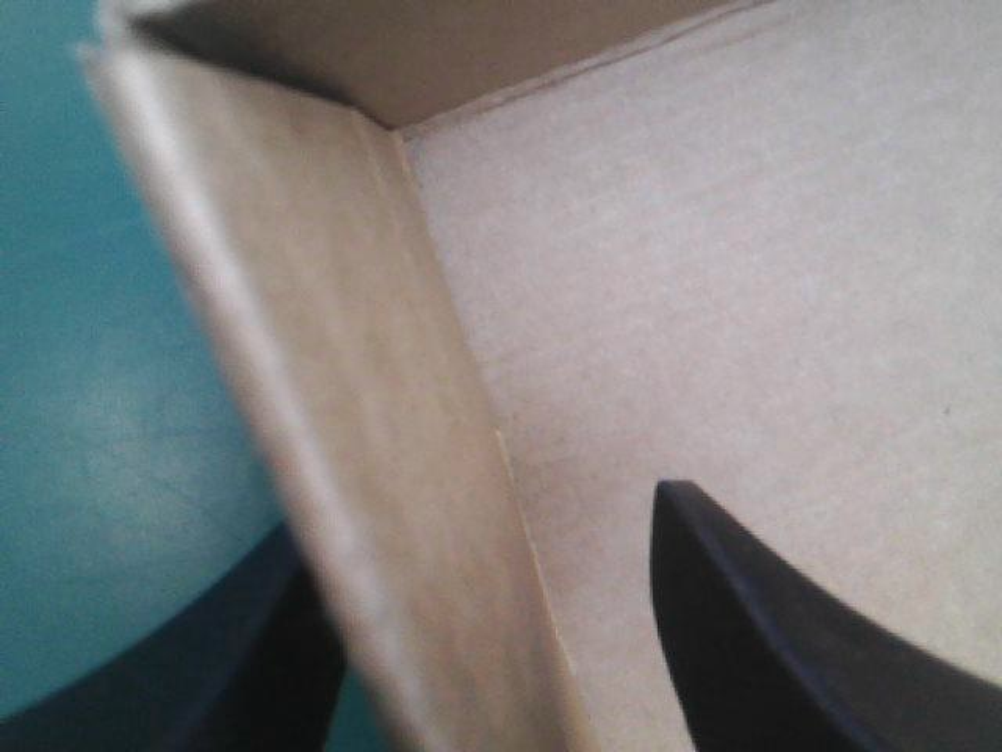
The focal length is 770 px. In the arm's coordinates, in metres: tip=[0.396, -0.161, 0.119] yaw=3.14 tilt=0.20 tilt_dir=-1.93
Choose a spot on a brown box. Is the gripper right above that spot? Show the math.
Brown box: pixel (526, 259)
Going straight down, the gripper lands at: (491, 477)
Error right in the image ≈ 0.007 m
Error up in the image ≈ 0.042 m
Image right, in the arm's axes = (cos(yaw), sin(yaw)) = (cos(3.14), sin(3.14)) = (-1.000, 0.002)
Image up, in the arm's axes = (-sin(yaw), cos(yaw)) = (-0.002, -1.000)
Move = error right × image right + error up × image up = 0.007 × (-1.000, 0.002) + 0.042 × (-0.002, -1.000) = (-0.007, -0.042) m
New position = tip + move = (0.396, -0.161) + (-0.007, -0.042) = (0.389, -0.203) m
Distance to move = √((-0.007)² + (-0.042)²) = 0.043 m
Lined up (within 0.02 m)? 0.043 ≥ 0.02, so no
